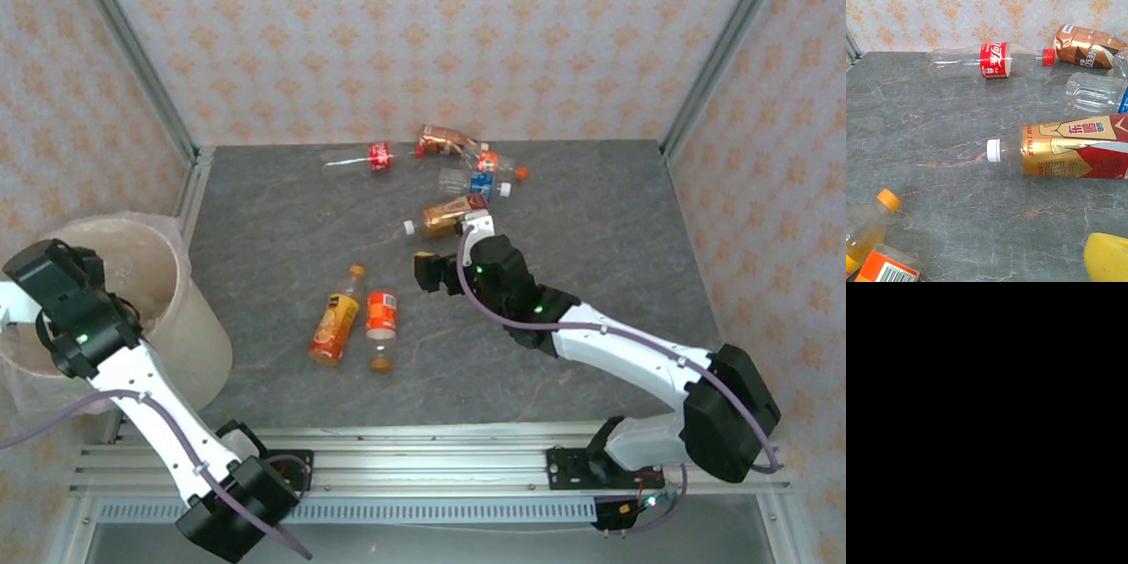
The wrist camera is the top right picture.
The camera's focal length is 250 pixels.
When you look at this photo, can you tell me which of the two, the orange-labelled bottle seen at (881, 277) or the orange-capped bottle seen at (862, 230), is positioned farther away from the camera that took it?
the orange-capped bottle
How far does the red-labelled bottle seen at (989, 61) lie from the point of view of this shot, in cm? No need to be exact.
around 44 centimetres
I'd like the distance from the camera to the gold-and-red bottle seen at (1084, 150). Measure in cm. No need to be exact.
around 27 centimetres
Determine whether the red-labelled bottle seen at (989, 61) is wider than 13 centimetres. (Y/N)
N
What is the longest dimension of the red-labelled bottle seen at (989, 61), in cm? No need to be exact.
around 24 centimetres
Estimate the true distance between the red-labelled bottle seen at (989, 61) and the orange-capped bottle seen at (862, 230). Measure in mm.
around 339 millimetres
